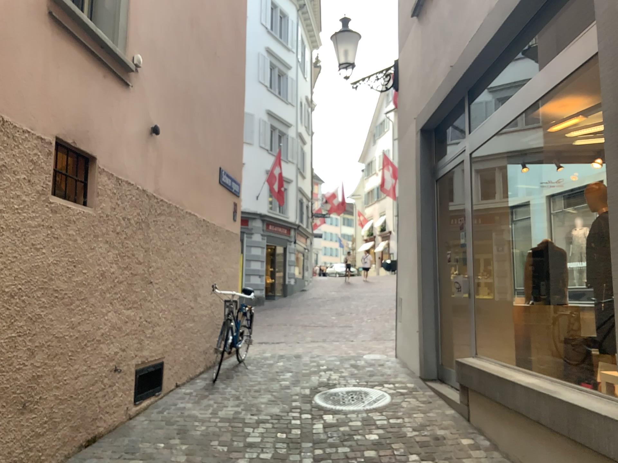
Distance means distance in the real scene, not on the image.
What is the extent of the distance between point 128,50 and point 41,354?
2444mm

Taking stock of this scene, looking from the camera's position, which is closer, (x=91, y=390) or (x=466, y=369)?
(x=91, y=390)

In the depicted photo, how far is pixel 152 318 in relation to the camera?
15.0ft

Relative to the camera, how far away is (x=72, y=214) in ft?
10.9

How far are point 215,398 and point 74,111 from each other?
2731mm

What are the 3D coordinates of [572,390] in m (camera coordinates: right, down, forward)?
(1.42, 0.84, 2.77)

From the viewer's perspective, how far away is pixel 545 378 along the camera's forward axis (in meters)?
3.07

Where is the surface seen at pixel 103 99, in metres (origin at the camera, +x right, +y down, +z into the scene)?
(-1.44, -0.96, 3.76)

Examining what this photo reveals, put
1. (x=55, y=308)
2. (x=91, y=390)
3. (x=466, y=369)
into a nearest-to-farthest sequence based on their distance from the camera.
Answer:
(x=55, y=308)
(x=91, y=390)
(x=466, y=369)

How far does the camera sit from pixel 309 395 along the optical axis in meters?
4.86

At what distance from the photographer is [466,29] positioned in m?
4.21

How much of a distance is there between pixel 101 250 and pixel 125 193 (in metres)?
0.60

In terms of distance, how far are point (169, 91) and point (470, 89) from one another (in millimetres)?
2718

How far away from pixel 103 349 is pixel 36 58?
1.99 metres

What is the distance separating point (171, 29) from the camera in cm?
489

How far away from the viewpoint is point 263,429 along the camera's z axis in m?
3.90

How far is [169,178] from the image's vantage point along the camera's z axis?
4.96 metres

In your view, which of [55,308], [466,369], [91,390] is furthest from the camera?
[466,369]

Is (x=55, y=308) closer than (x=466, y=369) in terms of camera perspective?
Yes

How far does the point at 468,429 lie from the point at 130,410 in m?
2.57

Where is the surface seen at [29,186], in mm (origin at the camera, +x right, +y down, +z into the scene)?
(-1524, -256, 2896)

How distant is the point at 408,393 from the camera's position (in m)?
4.87
